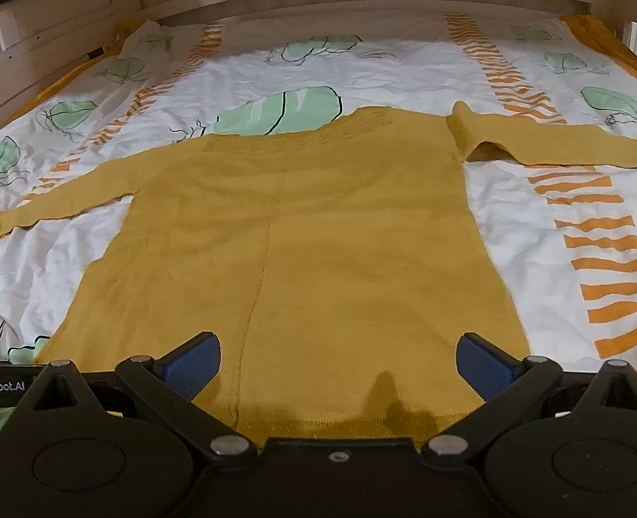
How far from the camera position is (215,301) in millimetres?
268

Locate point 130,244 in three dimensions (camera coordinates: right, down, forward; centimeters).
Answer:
(-19.2, -1.4, 34.4)

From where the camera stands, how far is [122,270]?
315mm

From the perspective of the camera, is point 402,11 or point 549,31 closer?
point 549,31

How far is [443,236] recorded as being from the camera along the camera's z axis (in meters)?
0.278

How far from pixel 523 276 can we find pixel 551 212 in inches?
3.86

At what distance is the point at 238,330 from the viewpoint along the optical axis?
0.244 m

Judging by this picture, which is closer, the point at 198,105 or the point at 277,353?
the point at 277,353

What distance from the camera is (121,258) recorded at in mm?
330

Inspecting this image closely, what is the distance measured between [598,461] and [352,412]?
0.158m

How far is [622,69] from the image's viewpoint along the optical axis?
53.6 cm

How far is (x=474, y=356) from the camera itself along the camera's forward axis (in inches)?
4.31

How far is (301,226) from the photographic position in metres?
0.313

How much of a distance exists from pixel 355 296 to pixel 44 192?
0.573 m

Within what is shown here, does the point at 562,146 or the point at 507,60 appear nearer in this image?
the point at 562,146

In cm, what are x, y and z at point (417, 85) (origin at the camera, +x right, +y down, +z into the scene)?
(16.0, -28.5, 54.8)

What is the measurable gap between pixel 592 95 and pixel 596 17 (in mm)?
636

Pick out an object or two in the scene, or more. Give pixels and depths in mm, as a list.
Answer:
- patterned bed cover (585, 233): 261 mm
